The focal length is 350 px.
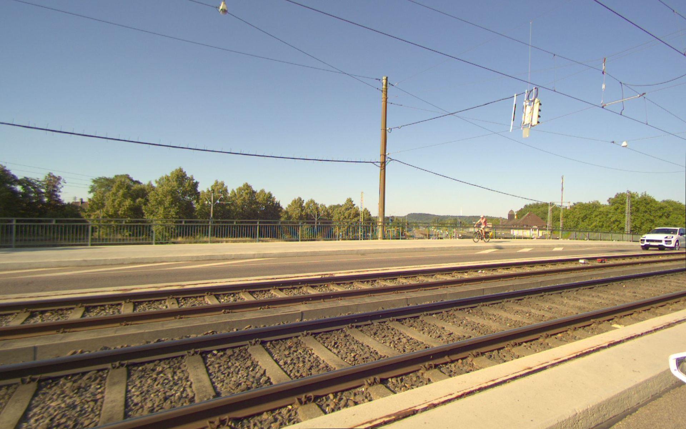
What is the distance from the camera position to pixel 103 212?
150 feet

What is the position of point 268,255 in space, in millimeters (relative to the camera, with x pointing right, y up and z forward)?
(-3420, -1648, 15613)

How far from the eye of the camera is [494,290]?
7418 millimetres

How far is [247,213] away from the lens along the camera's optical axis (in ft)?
245

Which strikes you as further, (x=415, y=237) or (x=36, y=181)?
(x=36, y=181)

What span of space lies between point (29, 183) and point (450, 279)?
3320 inches

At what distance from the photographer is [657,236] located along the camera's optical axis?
2557 cm

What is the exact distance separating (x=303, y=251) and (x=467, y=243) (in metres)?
11.2

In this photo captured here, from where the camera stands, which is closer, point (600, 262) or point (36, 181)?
point (600, 262)

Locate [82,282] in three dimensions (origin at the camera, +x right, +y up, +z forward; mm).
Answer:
(-6503, -1568, 8702)

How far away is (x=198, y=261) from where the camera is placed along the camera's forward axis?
13469 mm

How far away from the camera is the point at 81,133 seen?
48.4 feet

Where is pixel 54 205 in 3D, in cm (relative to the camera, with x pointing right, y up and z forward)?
(-5786, 218, 7002)

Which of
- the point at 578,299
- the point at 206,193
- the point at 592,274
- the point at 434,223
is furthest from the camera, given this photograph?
the point at 206,193

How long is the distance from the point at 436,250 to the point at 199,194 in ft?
191

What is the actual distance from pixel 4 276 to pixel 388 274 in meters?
10.6

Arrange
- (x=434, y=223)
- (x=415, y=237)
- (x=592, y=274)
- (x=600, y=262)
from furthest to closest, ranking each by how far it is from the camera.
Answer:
(x=434, y=223), (x=415, y=237), (x=600, y=262), (x=592, y=274)

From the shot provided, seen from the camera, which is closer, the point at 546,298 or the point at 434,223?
the point at 546,298

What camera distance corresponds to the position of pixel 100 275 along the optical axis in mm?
10073

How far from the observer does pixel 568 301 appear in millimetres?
6624

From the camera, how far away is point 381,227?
24929 mm

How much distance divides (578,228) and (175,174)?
56.7 m

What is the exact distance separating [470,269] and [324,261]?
18.5 feet
